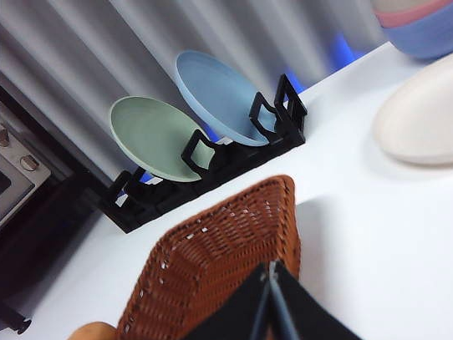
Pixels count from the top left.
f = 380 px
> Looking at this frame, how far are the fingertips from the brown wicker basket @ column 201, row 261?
34.8 centimeters.
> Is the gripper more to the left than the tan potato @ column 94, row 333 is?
No.
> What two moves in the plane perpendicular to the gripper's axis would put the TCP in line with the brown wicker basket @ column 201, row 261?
8.4 centimeters to the left, 16.4 centimeters down.
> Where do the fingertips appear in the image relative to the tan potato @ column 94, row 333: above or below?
Above.
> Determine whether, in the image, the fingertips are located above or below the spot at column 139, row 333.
Above.
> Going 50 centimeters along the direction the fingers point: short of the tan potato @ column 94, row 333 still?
No.
